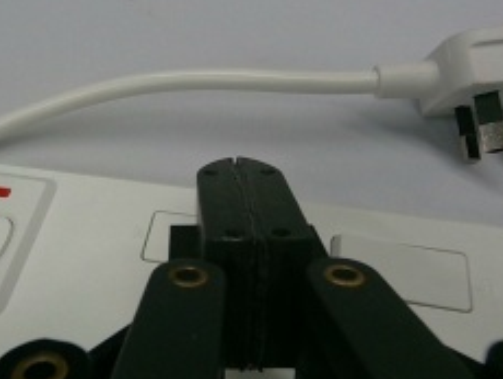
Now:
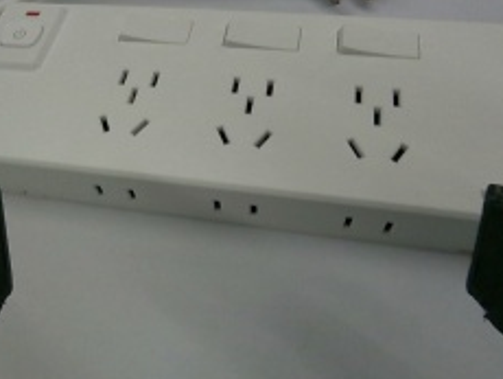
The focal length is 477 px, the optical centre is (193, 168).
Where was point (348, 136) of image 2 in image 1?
out of view
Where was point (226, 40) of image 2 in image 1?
hidden
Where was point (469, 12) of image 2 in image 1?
out of view
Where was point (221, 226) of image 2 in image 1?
out of view
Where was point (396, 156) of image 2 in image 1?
out of view
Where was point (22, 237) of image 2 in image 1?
out of view
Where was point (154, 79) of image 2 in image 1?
hidden
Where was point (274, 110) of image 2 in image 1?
out of view
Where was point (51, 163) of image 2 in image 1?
out of view
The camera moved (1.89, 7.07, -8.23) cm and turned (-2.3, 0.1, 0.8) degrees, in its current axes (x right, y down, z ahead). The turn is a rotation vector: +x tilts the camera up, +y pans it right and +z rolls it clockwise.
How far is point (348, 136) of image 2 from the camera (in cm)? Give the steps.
Match in image 1: out of view, so can't triangulate
Depth ≈ 16.1 cm
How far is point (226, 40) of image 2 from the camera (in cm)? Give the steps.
Match in image 1: hidden, so can't triangulate
Depth ≈ 18.9 cm
